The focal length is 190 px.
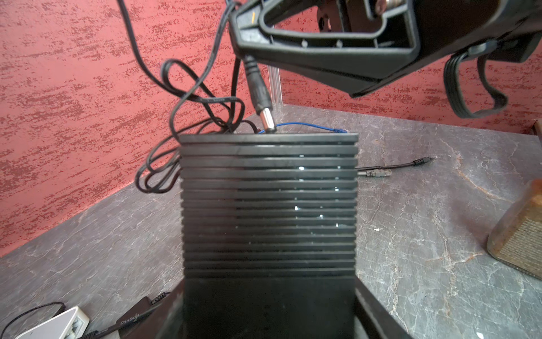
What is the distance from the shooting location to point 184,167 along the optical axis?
0.069 metres

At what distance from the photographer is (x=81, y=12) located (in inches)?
14.43

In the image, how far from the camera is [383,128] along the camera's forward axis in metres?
0.507

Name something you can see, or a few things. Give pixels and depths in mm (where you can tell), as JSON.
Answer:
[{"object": "plug", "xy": [261, 98], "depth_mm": 87}, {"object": "cable", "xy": [211, 100]}, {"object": "black box", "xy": [268, 205], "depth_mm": 70}]

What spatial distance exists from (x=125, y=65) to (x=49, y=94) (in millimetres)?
147

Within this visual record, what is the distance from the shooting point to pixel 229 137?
0.228 ft

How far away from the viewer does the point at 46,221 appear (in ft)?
1.353

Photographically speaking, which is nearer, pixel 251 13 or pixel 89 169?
pixel 251 13

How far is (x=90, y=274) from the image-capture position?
11.74 inches

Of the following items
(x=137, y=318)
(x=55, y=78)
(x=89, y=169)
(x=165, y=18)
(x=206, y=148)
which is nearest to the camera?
(x=206, y=148)

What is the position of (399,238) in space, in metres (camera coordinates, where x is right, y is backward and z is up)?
(0.182, -0.266, -0.091)

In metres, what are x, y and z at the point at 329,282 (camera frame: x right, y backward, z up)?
(0.022, -0.070, -0.039)

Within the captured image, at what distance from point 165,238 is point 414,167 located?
48.1cm

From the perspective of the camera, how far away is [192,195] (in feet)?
0.228

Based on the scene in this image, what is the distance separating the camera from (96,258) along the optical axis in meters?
0.321

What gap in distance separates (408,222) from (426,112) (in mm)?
422

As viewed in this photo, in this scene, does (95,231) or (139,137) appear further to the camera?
(139,137)

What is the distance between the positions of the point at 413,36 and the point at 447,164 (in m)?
0.401
